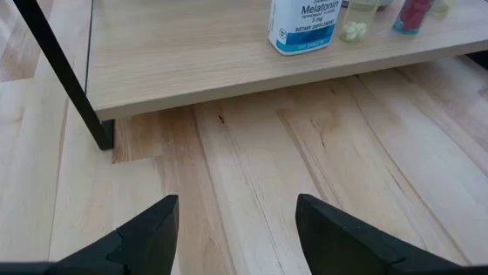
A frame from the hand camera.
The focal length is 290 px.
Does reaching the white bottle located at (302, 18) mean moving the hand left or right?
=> right
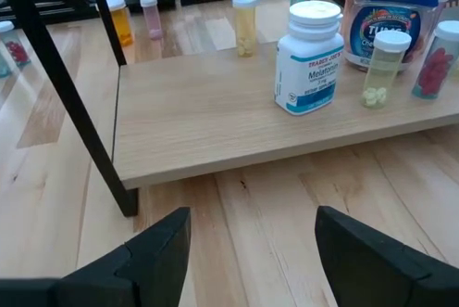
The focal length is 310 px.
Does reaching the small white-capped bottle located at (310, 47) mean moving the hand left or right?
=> right
